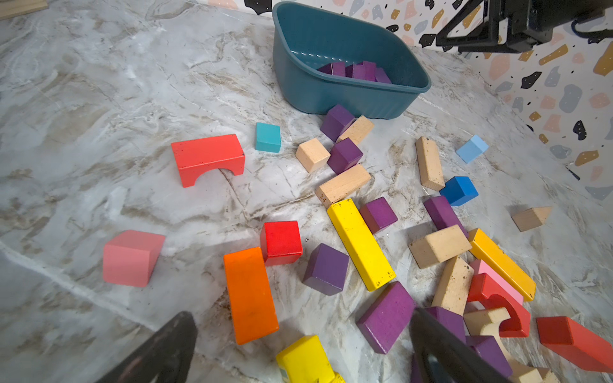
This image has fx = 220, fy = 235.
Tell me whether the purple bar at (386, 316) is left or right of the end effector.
right
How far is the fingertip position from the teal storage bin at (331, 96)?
246 millimeters
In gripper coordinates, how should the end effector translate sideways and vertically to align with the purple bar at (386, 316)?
right by 74 millimeters; down by 88 millimeters
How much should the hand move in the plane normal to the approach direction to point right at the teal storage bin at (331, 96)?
right by 35 millimeters; up by 70 millimeters
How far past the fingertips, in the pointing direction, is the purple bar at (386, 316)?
63 millimeters
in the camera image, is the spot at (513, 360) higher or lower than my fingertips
lower
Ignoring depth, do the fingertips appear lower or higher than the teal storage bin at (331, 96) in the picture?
lower
